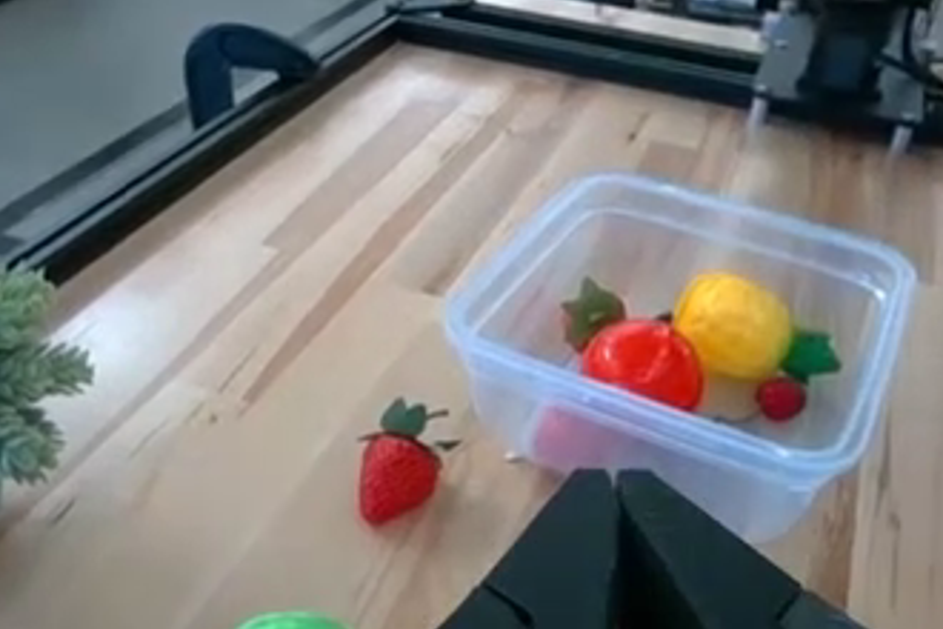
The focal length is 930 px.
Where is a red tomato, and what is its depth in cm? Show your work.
Location: (635, 358)
Opposite edges: (594, 338), (702, 376)
Size in the image = sqrt((702 - 594)^2 + (376 - 338)^2) = 114 px
Actual size ≈ 4.9 cm
Distance from the camera = focal length * actual size / size in the image = 930 * 4.9 / 114 = 40.0 cm
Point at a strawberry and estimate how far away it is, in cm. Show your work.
Location: (401, 464)
Opposite edges: (371, 524), (424, 410)
Size in the image = sqrt((424 - 371)^2 + (524 - 410)^2) = 126 px
Actual size ≈ 5.2 cm
Distance from the camera = focal length * actual size / size in the image = 930 * 5.2 / 126 = 38.4 cm
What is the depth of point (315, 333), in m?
0.463
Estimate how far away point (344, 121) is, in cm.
65.7
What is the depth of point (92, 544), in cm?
35.1
